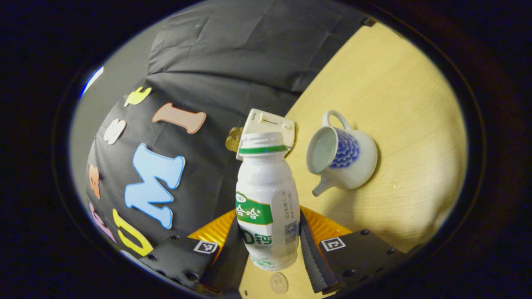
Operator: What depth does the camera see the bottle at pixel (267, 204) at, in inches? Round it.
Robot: 3 in.
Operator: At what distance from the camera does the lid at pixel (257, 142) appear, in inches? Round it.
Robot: 4 in.
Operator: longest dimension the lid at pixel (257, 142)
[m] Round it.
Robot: 0.03 m.
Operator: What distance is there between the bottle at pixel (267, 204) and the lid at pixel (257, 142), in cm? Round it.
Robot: 5 cm.
